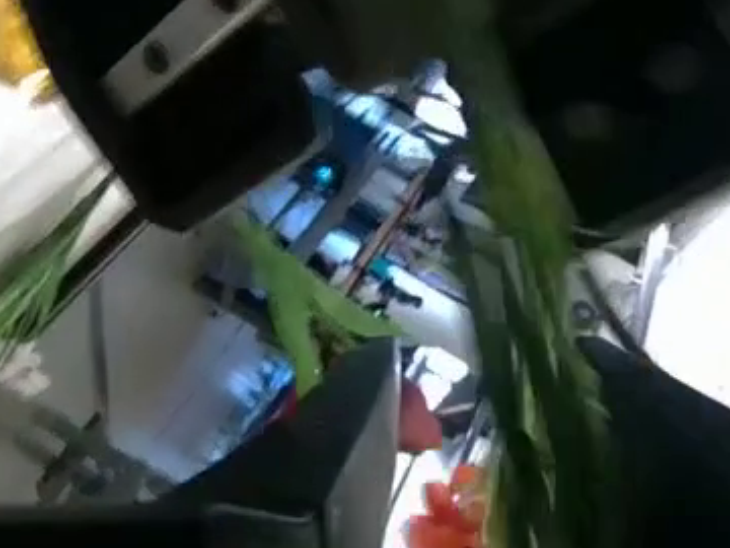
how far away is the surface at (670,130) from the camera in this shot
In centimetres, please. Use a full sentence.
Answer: The surface at (670,130) appears at a camera distance of 11.3 centimetres.
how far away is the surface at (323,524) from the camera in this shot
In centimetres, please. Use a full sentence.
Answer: The surface at (323,524) appears at a camera distance of 5.8 centimetres.
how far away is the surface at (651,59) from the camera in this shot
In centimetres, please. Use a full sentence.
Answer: The surface at (651,59) appears at a camera distance of 11.3 centimetres.
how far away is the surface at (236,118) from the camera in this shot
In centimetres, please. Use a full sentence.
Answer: The surface at (236,118) appears at a camera distance of 13.1 centimetres.
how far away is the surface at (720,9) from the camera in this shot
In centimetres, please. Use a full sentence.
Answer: The surface at (720,9) appears at a camera distance of 10.9 centimetres.
